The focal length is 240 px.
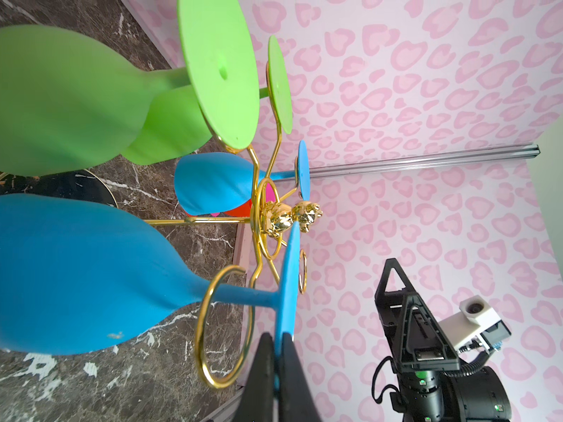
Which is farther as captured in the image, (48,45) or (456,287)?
(456,287)

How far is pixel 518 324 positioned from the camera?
0.69m

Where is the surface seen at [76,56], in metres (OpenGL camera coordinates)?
(-0.118, 0.083, -0.131)

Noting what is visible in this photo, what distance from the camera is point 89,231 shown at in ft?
0.39

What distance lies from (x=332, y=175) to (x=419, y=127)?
1.065 feet

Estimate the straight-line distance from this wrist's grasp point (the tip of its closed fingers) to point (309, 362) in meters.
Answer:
0.81

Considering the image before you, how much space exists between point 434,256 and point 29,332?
926 mm

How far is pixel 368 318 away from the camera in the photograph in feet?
2.57

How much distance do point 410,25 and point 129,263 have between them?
62.2 cm

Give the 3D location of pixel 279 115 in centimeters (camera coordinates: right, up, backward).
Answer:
(-0.3, 7.8, -20.7)

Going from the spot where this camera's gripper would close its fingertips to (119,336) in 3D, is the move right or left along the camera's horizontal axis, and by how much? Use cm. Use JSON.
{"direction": "left", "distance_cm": 7.8}

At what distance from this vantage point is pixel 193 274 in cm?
12.3

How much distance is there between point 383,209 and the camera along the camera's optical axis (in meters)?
0.88

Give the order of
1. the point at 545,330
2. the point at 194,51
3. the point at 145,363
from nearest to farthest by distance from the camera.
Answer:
the point at 194,51 < the point at 145,363 < the point at 545,330

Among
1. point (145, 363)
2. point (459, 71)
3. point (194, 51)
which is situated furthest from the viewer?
point (459, 71)

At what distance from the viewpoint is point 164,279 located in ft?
0.39

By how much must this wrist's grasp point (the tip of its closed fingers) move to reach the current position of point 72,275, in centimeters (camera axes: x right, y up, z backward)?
(-9.4, 2.3, -1.4)

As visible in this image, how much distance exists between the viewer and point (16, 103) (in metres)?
0.13

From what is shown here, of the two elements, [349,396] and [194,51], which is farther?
[349,396]

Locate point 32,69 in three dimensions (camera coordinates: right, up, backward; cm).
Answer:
(-13.6, 7.2, -12.3)

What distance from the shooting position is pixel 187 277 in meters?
0.12

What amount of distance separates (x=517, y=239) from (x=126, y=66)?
1030mm

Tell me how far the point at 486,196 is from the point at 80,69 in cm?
103.5

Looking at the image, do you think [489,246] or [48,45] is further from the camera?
[489,246]

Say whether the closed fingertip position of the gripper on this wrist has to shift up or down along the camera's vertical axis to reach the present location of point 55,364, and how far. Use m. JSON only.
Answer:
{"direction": "down", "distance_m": 0.129}

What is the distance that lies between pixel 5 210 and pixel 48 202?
0.02 metres

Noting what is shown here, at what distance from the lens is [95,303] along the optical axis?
108mm
